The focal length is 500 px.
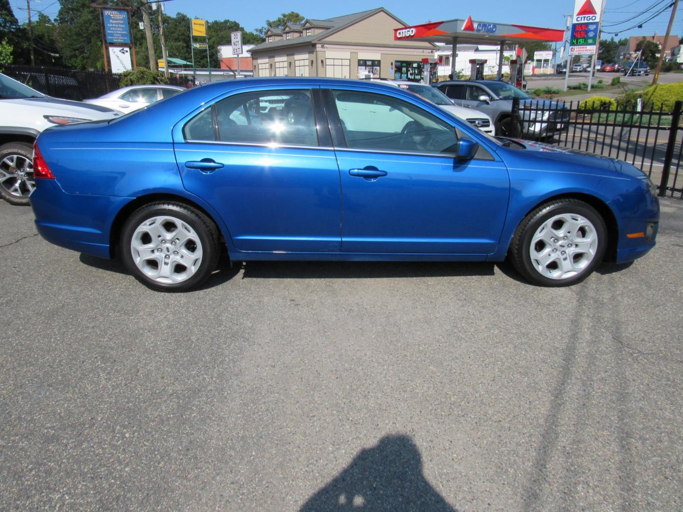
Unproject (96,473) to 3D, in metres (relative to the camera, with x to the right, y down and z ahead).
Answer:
(-1.10, 0.97, 2.25)

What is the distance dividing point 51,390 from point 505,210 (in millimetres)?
3337

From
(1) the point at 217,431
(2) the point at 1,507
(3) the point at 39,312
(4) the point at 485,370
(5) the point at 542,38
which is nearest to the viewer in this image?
(2) the point at 1,507

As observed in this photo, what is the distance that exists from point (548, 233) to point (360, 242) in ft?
5.05

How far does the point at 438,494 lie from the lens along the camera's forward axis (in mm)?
2168

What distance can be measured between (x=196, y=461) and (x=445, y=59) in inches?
3149

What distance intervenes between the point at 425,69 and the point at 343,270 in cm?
3556

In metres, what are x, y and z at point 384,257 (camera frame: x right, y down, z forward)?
(0.35, 0.01, 4.07)

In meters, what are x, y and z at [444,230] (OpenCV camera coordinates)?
(0.81, -0.20, 3.98)

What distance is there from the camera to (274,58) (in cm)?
5128

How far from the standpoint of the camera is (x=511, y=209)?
3971mm

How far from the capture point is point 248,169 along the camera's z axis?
12.4 ft

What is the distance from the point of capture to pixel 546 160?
13.3 feet

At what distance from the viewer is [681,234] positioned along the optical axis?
573 cm

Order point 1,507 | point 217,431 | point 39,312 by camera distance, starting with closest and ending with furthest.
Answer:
point 1,507 < point 217,431 < point 39,312

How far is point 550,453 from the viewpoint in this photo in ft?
7.86

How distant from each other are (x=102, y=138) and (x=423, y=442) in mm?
3228

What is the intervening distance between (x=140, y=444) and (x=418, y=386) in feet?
4.92

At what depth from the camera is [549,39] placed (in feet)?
86.0

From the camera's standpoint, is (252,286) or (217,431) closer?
(217,431)

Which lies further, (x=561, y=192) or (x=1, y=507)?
(x=561, y=192)

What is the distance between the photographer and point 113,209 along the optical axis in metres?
3.86

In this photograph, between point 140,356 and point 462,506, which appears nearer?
point 462,506
